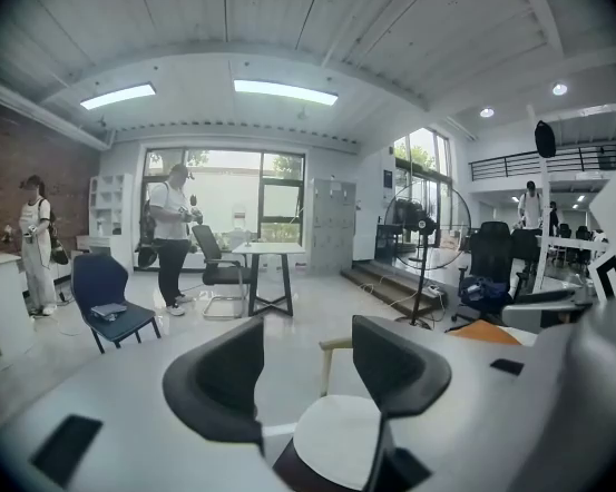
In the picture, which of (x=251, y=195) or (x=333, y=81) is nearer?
(x=333, y=81)

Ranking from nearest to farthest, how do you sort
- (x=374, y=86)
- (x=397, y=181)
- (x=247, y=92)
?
(x=374, y=86) → (x=247, y=92) → (x=397, y=181)

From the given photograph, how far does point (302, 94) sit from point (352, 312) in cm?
317.1

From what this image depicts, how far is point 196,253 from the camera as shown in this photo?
351.9 centimetres

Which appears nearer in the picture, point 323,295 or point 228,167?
point 323,295

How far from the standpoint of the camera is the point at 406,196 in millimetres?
5345

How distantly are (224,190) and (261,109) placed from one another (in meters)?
2.06

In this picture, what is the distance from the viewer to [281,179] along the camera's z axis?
4.13 m

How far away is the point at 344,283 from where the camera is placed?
3.54 metres

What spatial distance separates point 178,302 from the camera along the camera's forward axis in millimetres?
2128

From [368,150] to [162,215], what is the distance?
4.60 metres

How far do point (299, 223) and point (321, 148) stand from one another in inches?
83.07

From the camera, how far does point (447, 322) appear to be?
1812 millimetres

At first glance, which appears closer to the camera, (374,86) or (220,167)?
(374,86)

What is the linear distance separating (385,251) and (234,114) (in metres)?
5.17

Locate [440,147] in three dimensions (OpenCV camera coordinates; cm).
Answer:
(634.0, -458.1, 592.7)

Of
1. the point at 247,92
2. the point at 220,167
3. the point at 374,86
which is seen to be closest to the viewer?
the point at 374,86

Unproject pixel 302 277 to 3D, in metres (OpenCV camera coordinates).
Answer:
(-0.128, 0.729, 3.826)

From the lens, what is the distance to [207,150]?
3391mm

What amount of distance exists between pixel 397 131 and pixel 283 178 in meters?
2.94

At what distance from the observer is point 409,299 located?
2.34 metres

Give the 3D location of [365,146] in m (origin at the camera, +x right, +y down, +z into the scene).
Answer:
(1.559, -2.659, 3.913)

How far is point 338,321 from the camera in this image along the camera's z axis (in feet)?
6.89
